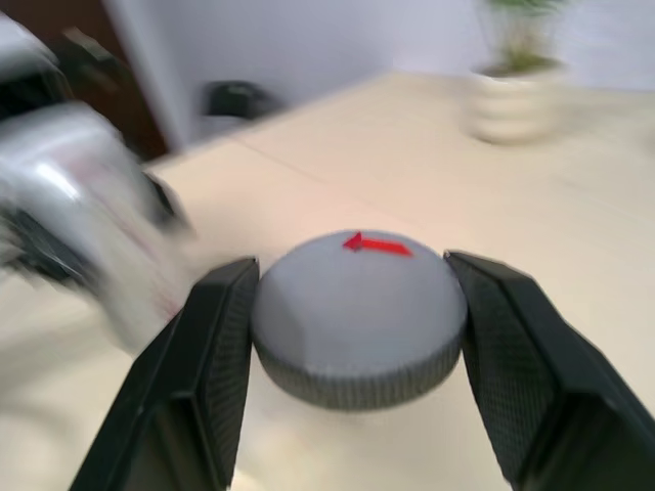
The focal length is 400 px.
A gripper closing on the grey lid needs an opening of about 45 mm.
Seen from the camera, the grey lid lies at a depth of 84 mm.
